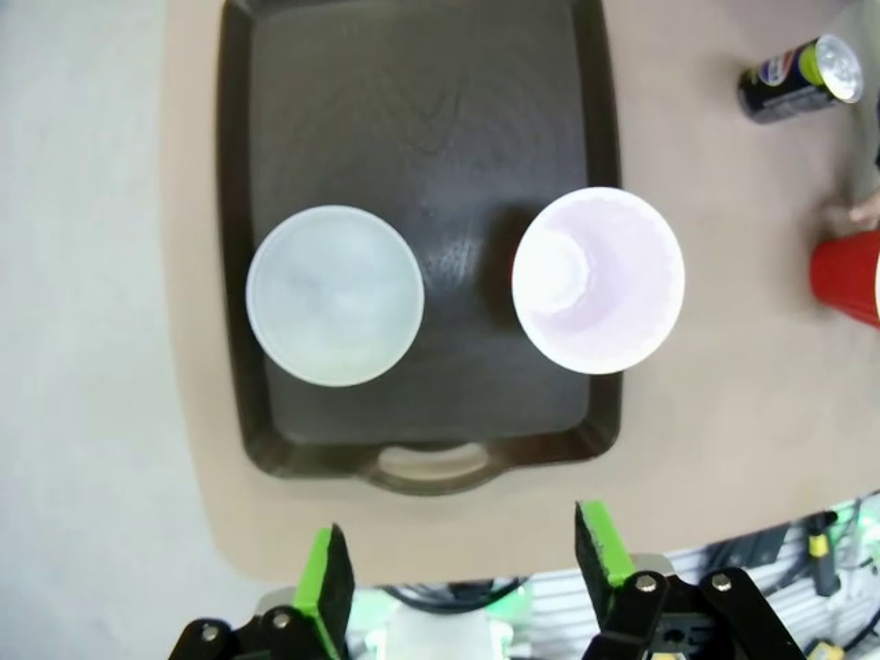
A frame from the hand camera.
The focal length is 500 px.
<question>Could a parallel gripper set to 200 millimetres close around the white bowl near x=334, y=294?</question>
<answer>yes</answer>
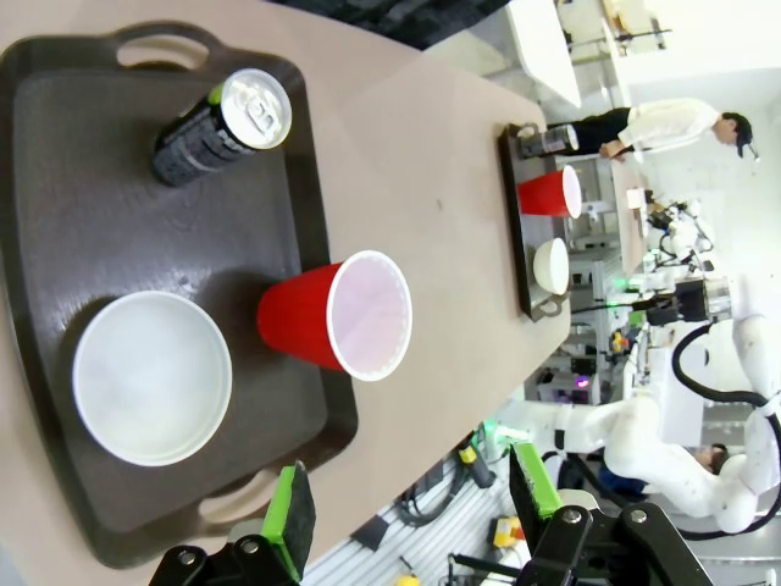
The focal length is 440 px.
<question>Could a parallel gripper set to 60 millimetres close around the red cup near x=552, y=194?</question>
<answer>no</answer>
